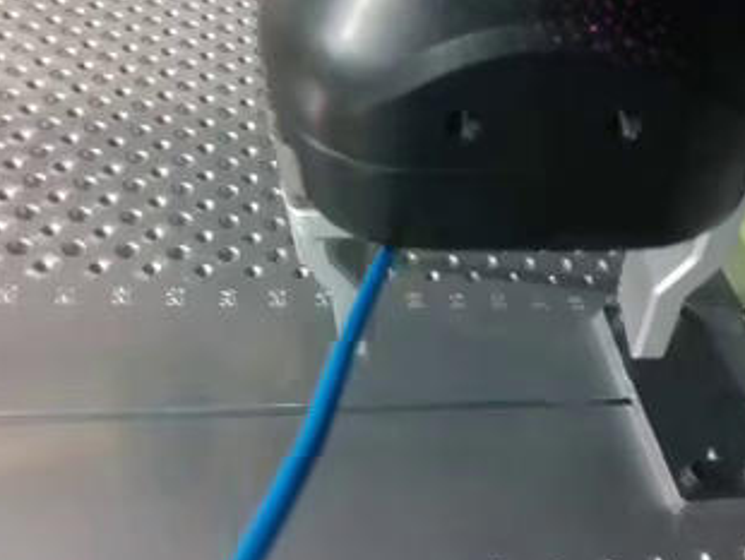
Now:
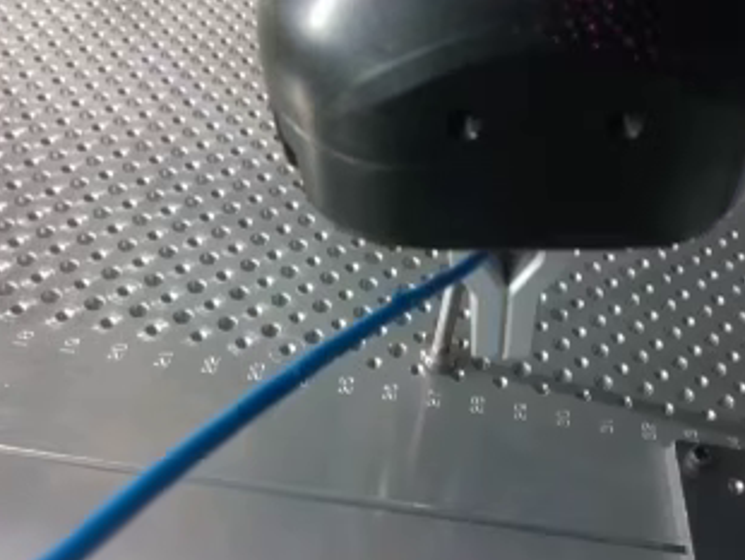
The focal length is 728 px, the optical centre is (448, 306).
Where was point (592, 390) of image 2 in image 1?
[518, 272]
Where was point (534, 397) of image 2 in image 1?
[467, 286]
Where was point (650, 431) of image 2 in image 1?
[577, 303]
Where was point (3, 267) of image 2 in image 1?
out of view
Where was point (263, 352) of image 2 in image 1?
[178, 275]
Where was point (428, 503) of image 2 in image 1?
[391, 399]
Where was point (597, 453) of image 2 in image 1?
[535, 329]
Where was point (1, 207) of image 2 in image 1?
out of view
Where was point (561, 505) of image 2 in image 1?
[514, 381]
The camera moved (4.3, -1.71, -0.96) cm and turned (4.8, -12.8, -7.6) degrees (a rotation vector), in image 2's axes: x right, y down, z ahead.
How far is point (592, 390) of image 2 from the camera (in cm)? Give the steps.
In image 1: (518, 272)
Lens distortion: small
With the camera's turn undone = (518, 272) rotated by (-4.8, 12.8, 7.6) degrees = (688, 354)
Parallax in x = 688 − 592 = 96 px
Pixels from centre = 688 − 448 = 240 px
Depth = (focal length × move right − pixels from centre × move ahead) ÷ parallax = (728 × 4.3 − 240 × (-0.96)) ÷ 96 = (3130.4 − (-230.4)) ÷ 96 = 3360.8 ÷ 96 = 35.0 cm
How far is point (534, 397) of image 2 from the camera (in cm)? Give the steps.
In image 1: (467, 286)
Lens distortion: small
With the camera's turn undone = (467, 286) rotated by (-4.8, 12.8, 7.6) degrees = (632, 361)
Parallax in x = 632 − 534 = 98 px
Pixels from centre = 632 − 448 = 184 px
Depth = (focal length × move right − pixels from centre × move ahead) ÷ parallax = (728 × 4.3 − 184 × (-0.96)) ÷ 98 = (3130.4 − (-176.64)) ÷ 98 = 3307.04 ÷ 98 = 33.7 cm
